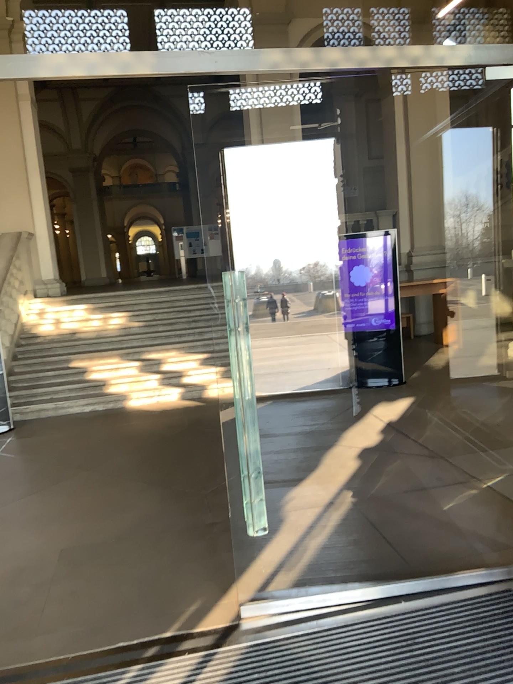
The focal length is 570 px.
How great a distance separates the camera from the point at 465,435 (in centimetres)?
469

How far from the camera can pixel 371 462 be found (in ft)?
13.9

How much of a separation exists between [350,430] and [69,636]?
3.01 meters

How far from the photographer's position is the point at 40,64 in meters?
2.06

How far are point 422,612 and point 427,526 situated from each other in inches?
32.8

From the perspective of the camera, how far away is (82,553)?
127 inches

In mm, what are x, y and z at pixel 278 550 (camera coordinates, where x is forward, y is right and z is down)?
(3086, 122, 1168)

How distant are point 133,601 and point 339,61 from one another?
2550 mm

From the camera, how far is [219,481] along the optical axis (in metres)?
4.18

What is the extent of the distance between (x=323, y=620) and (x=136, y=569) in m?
1.08

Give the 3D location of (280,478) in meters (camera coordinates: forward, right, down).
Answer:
(4.14, 0.18, 1.04)

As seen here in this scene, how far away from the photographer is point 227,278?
2.43m

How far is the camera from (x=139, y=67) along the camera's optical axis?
6.86 ft

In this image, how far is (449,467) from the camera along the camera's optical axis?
4031 millimetres

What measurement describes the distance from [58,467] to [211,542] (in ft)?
6.62

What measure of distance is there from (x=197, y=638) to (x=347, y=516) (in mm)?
1312

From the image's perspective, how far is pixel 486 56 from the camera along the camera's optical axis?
7.72 ft

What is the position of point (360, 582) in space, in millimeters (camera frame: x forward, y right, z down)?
(2711, 501, 1179)
